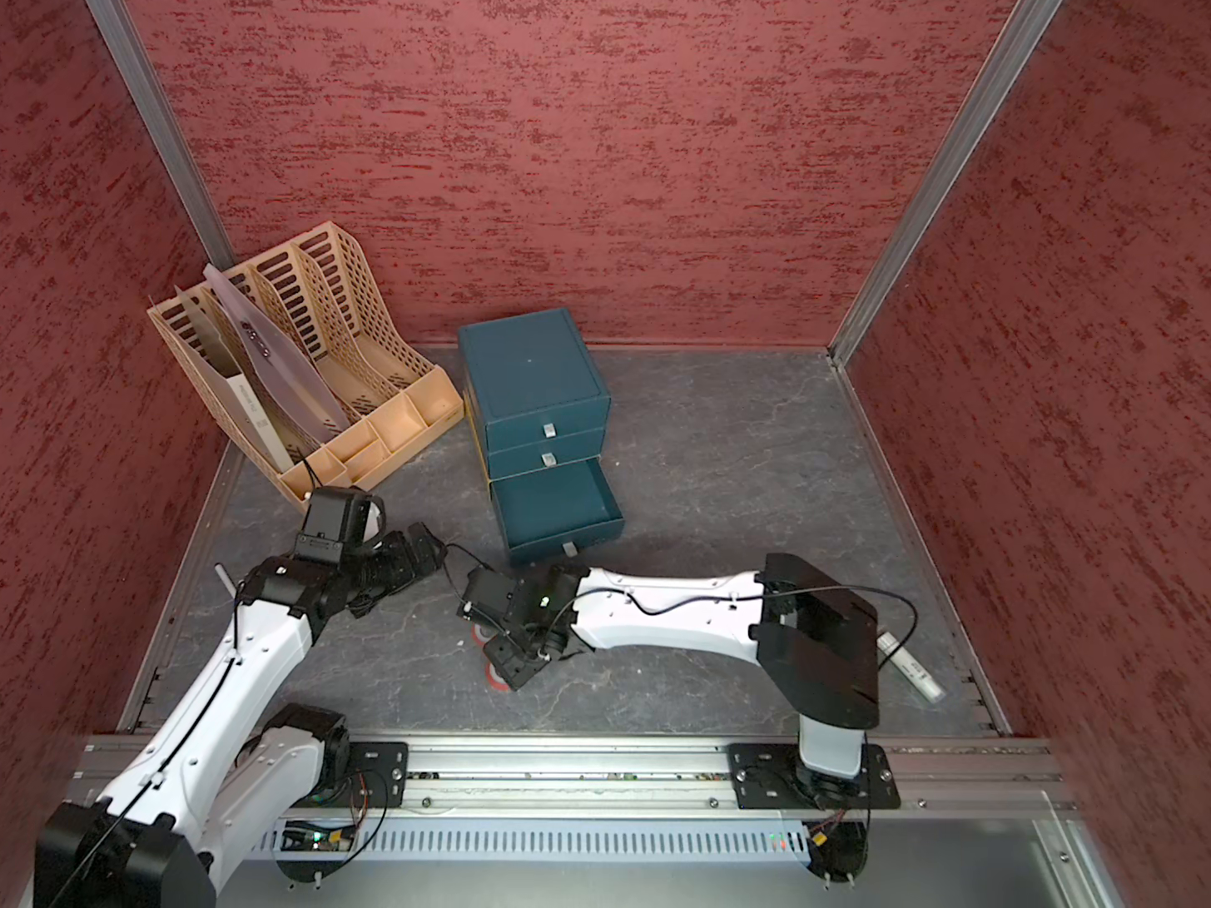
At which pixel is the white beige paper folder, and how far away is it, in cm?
(260, 414), 83.1 cm
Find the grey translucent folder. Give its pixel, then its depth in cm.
(319, 410), 113.2 cm
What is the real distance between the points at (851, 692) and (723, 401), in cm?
74.6
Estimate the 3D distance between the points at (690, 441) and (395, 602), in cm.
57.8
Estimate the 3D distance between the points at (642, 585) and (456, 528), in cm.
48.1
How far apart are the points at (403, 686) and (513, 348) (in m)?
0.51
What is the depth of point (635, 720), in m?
0.80
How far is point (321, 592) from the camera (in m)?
0.57
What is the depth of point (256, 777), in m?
0.56
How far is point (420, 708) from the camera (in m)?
0.81
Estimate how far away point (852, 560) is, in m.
0.95
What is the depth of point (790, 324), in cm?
123.6
